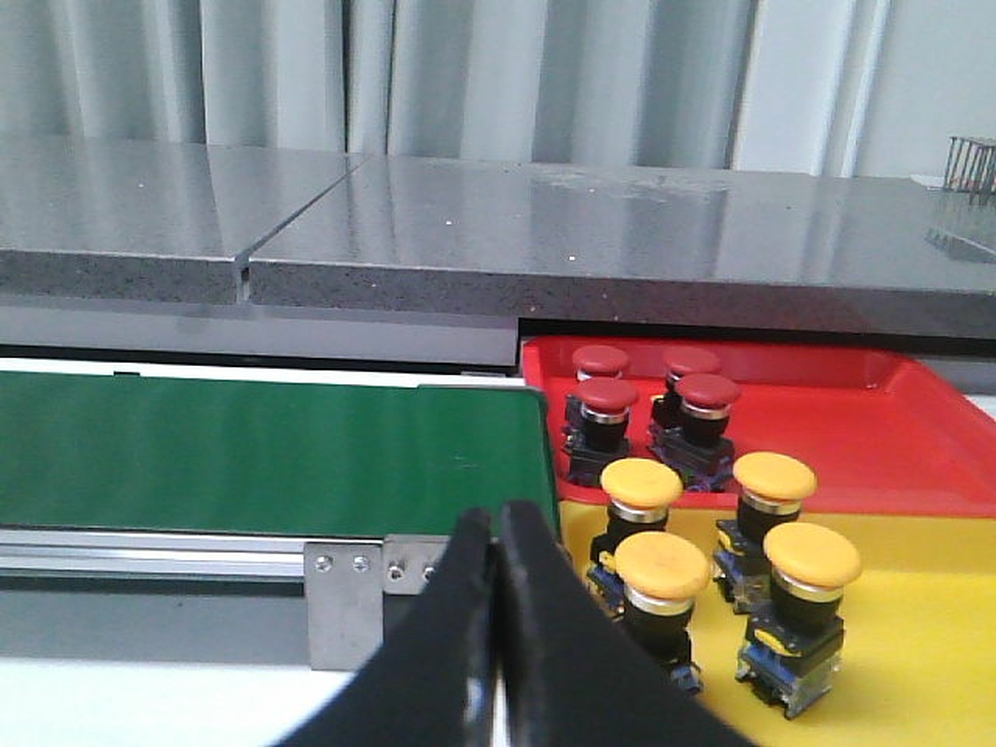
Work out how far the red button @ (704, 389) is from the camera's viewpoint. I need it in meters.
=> 0.461
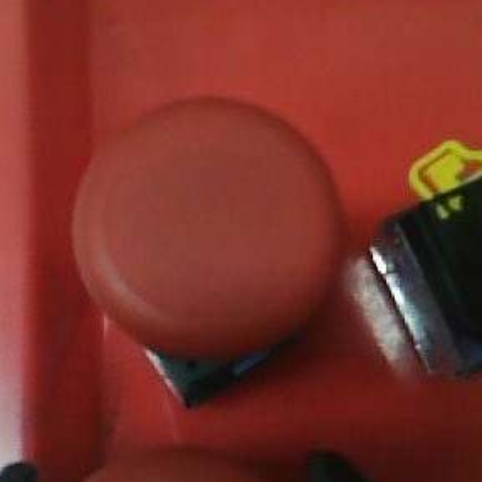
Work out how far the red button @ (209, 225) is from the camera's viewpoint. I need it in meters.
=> 0.115
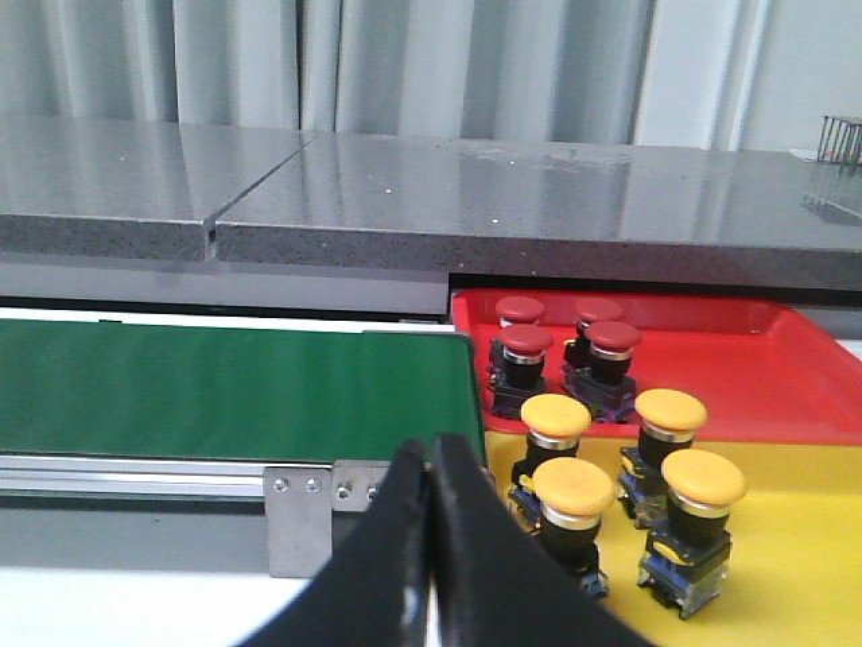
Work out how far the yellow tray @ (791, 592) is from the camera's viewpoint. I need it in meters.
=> 0.350
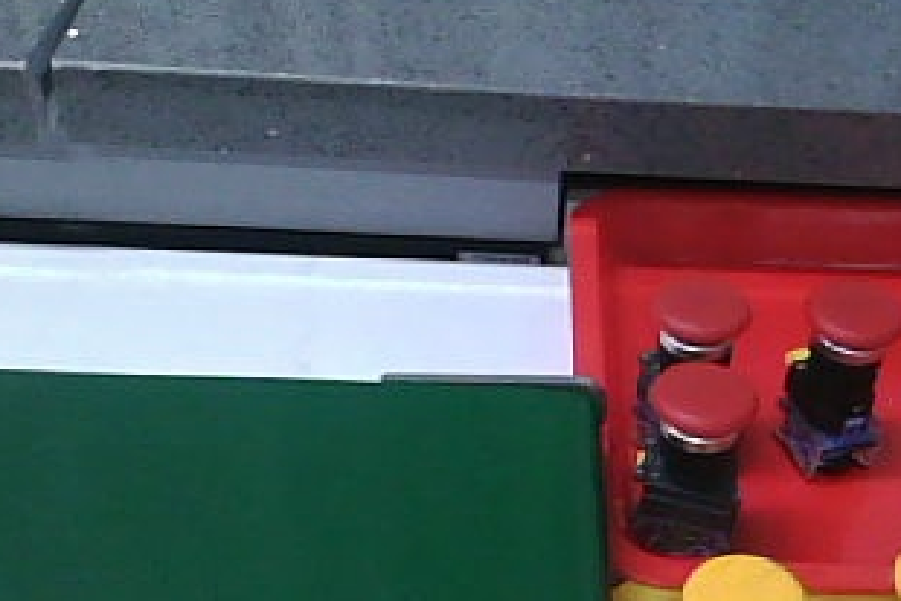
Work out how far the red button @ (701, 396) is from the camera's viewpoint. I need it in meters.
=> 0.496
